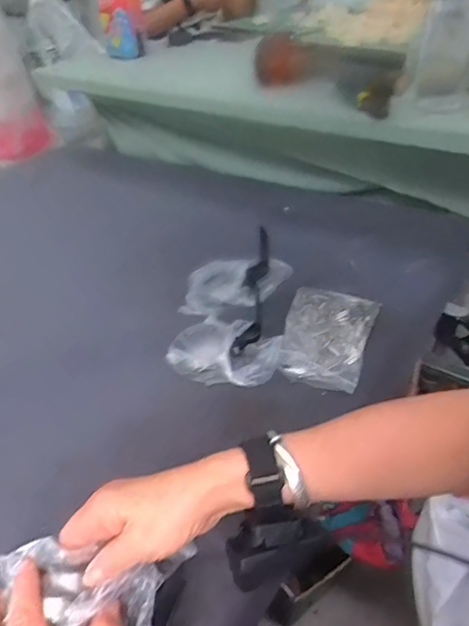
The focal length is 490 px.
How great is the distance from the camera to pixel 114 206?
0.935 m

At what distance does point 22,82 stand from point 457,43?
77.44 inches

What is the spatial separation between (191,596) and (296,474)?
0.126 m

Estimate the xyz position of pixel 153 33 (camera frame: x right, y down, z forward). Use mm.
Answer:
(-243, -841, 1487)

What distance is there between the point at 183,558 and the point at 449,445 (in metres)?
0.220

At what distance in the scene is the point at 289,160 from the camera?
93.2 cm

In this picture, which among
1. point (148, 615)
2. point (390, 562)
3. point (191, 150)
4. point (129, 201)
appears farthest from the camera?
point (191, 150)

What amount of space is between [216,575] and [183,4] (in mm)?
1475

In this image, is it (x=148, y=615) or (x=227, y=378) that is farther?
(x=227, y=378)

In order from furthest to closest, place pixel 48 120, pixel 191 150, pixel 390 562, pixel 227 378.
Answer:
pixel 48 120, pixel 191 150, pixel 390 562, pixel 227 378

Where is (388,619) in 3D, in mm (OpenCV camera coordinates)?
(235, 469, 755)

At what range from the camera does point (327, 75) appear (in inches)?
26.92

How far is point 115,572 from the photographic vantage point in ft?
1.092

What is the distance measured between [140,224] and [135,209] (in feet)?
0.113

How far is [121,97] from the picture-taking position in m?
1.058

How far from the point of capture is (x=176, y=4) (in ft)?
4.594

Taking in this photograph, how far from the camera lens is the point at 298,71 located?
2.390 feet

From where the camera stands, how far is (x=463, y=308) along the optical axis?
992 millimetres

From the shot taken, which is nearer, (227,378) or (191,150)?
(227,378)

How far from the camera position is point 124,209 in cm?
92.6

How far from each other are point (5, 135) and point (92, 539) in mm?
2216

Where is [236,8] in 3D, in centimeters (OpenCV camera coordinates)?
(0.5, -96.6, 156.6)

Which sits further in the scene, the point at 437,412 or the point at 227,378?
the point at 227,378
